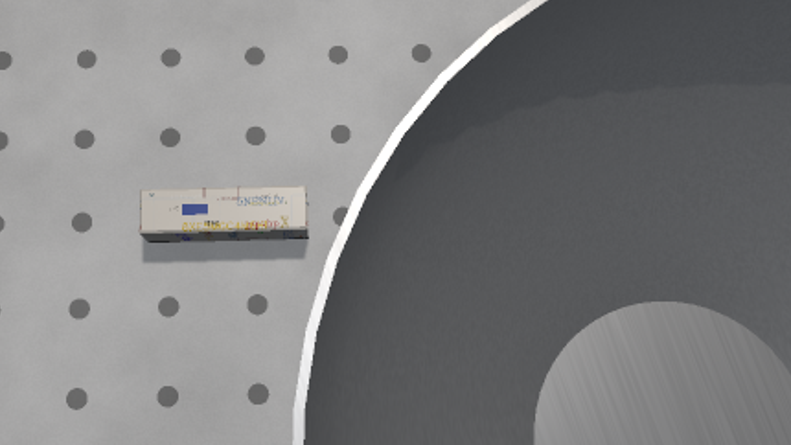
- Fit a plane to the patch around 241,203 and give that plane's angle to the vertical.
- 90°
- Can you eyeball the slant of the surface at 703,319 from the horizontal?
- 1°
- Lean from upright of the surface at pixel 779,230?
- 48°
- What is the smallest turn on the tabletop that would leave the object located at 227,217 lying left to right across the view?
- 3°
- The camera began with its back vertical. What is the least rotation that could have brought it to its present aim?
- 75°
